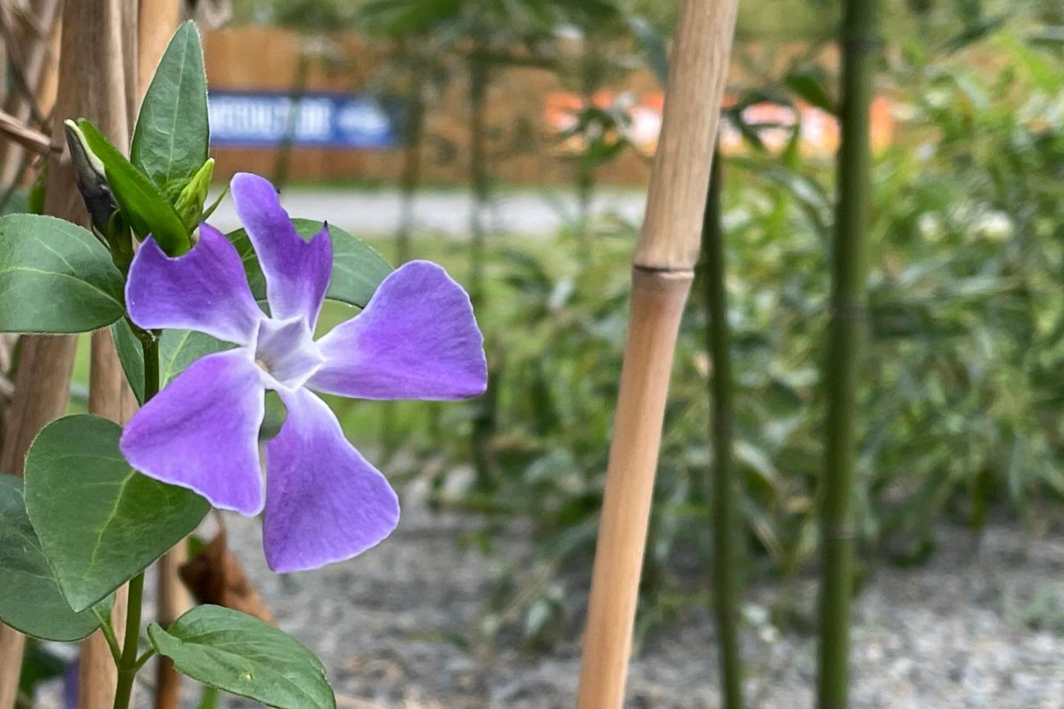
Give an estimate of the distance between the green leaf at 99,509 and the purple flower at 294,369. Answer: 2.8 cm
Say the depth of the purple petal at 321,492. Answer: 20.8 cm
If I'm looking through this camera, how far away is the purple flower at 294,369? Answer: 21.3 cm
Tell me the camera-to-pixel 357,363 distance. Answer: 21.4 cm
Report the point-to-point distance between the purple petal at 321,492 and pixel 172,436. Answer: 2.0 cm
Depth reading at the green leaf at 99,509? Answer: 20.5 cm
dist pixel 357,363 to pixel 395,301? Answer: 0.9 cm
